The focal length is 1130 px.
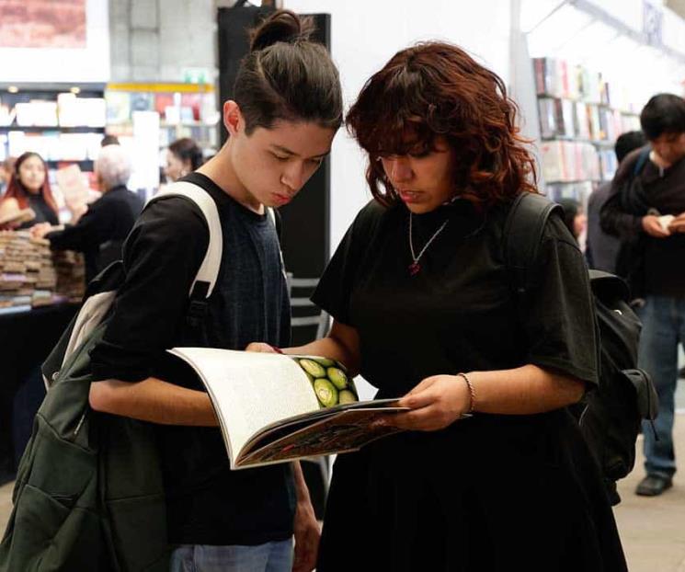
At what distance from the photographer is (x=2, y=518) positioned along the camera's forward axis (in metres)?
4.91

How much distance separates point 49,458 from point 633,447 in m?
1.00

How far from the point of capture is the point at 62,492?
1.59m

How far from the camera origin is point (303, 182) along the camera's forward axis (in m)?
1.70

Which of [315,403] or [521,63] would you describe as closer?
[315,403]

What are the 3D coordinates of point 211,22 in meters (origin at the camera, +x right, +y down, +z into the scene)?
(-1.37, -2.74, 11.79)

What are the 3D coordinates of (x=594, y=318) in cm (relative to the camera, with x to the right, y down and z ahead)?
(36, 5, 161)

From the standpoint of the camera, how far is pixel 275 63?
165 centimetres

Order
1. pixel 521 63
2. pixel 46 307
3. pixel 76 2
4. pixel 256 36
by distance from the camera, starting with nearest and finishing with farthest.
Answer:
pixel 256 36
pixel 46 307
pixel 521 63
pixel 76 2

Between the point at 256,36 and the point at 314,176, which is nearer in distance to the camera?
the point at 256,36

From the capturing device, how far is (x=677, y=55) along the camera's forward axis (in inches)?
415

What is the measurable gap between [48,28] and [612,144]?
493 centimetres

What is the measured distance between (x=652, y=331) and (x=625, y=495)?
77 cm

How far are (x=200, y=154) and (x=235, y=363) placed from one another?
5911 mm

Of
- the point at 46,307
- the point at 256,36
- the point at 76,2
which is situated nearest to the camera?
the point at 256,36

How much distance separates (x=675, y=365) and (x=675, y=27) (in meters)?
6.27

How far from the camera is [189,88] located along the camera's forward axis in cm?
1092

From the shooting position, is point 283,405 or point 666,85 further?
point 666,85

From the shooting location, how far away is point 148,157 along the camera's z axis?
1025 cm

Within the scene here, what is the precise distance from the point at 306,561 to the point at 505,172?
0.75 metres

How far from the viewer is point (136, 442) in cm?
161

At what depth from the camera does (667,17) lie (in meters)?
10.3

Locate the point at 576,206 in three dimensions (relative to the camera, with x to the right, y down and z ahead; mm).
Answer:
(1393, -473, 6738)
